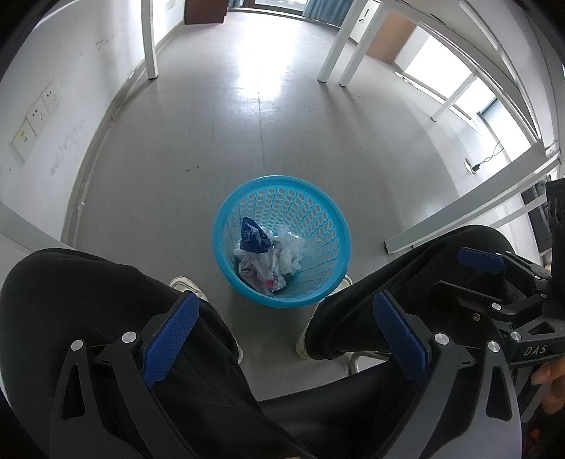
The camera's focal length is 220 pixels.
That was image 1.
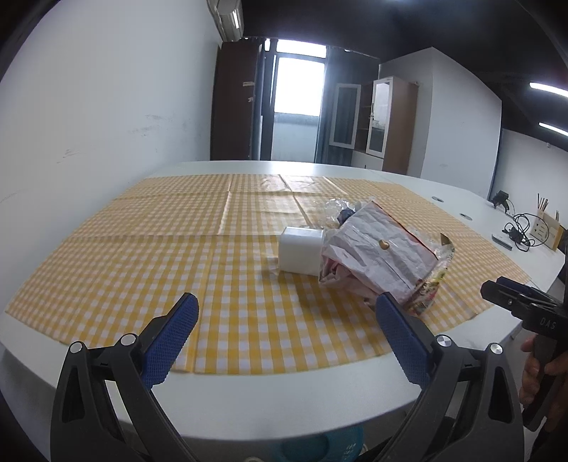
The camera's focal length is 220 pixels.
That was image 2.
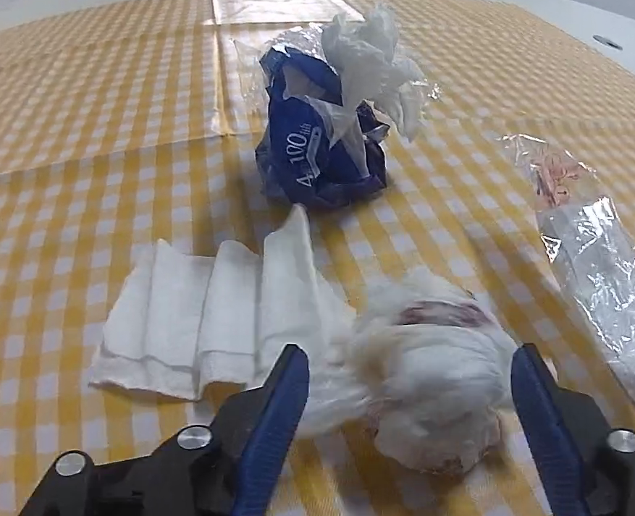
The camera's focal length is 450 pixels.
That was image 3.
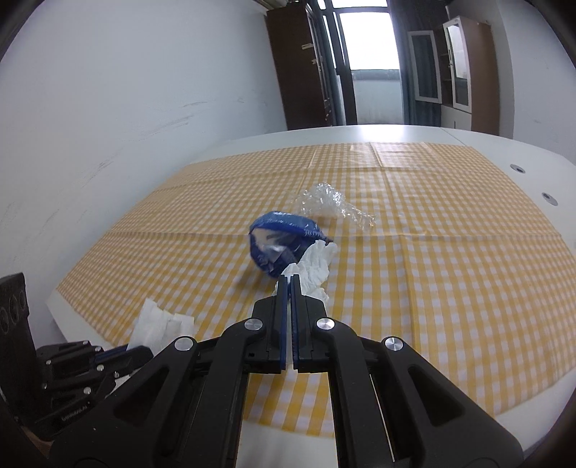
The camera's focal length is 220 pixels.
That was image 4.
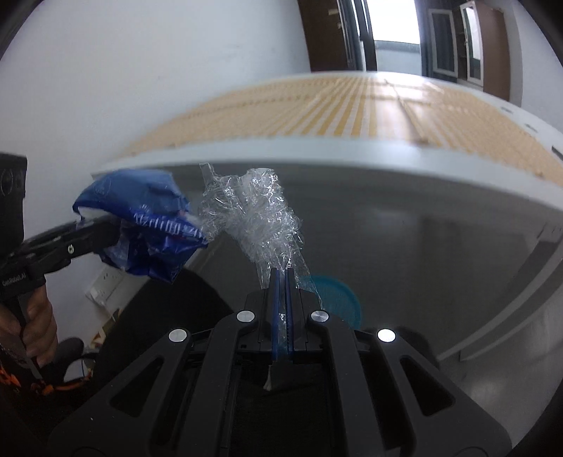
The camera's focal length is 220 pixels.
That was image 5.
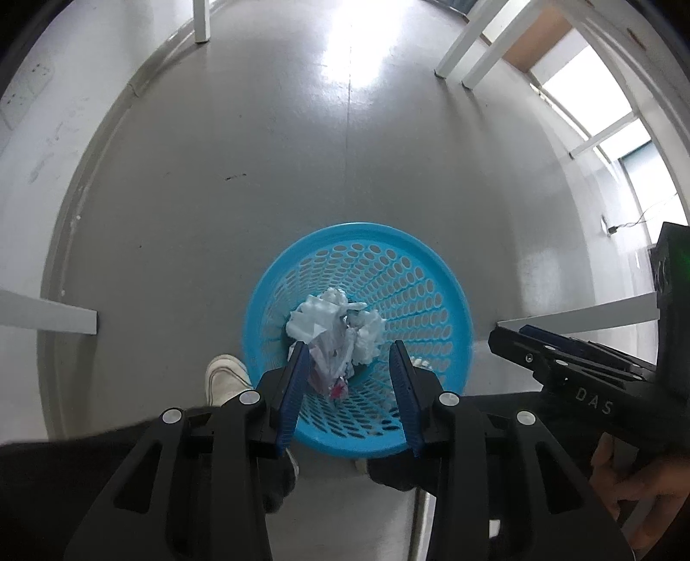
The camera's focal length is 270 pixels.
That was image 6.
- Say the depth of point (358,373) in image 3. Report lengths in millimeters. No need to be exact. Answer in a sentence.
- From the look of it, point (358,373) in image 3 is 138 mm from the camera.
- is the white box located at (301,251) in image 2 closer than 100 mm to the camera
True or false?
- false
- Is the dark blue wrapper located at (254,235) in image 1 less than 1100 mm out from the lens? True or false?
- true
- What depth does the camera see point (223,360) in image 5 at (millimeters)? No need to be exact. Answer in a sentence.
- Looking through the camera, point (223,360) in image 5 is about 56 mm away.
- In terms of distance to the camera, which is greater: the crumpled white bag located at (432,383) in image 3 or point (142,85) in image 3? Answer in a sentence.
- Ranking the crumpled white bag located at (432,383) in image 3 and point (142,85) in image 3 by depth, the farther comes out as point (142,85) in image 3.
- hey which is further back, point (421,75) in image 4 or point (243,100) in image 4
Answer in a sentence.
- Ranking point (421,75) in image 4 and point (243,100) in image 4 by depth, the farther comes out as point (421,75) in image 4.
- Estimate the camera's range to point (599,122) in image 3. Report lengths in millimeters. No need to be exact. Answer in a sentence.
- The z-distance from the camera to point (599,122) in image 3 is 346 mm.
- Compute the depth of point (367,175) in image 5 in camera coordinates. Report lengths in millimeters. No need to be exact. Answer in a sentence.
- Point (367,175) in image 5 is at a depth of 172 mm.
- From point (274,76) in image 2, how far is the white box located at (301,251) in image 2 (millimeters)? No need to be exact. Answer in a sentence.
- Measured point to point, point (274,76) in image 2 and the white box located at (301,251) in image 2 are 3417 mm apart.
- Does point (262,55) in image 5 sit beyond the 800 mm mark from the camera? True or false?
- true
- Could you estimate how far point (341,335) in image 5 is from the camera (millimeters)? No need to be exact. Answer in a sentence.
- Point (341,335) in image 5 has a depth from the camera of 69 mm.
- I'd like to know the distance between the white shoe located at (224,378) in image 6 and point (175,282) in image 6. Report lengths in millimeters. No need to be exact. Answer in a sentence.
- The Euclidean distance from the white shoe located at (224,378) in image 6 to point (175,282) in image 6 measures 193 mm.
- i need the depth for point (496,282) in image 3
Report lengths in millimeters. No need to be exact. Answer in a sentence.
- Measured from the camera, point (496,282) in image 3 is 195 mm away.
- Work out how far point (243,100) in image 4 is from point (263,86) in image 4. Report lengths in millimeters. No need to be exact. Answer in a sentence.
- distance from point (243,100) in image 4 to point (263,86) in image 4 is roughly 470 mm
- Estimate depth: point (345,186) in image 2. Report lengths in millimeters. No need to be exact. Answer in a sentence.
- Point (345,186) in image 2 has a depth from the camera of 770 mm.
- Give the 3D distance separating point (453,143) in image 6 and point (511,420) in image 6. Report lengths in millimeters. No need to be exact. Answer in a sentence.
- Measured in 3D, the distance from point (453,143) in image 6 to point (511,420) in image 6 is 844 mm.
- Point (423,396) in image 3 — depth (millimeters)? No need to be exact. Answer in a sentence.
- The distance between the lens and point (423,396) in image 3 is 120 mm.
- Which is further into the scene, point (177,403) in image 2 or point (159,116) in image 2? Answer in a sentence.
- Between point (177,403) in image 2 and point (159,116) in image 2, the more distant from the lens is point (159,116) in image 2.
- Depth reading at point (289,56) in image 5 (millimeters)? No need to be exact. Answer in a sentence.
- In camera coordinates, point (289,56) in image 5 has a depth of 1695 mm.
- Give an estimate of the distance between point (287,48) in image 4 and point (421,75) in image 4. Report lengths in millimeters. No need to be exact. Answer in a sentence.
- Measured in 3D, the distance from point (287,48) in image 4 to point (421,75) in image 4 is 1660 mm.
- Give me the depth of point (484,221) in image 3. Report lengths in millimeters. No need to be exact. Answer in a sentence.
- The range from the camera to point (484,221) in image 3 is 228 mm.
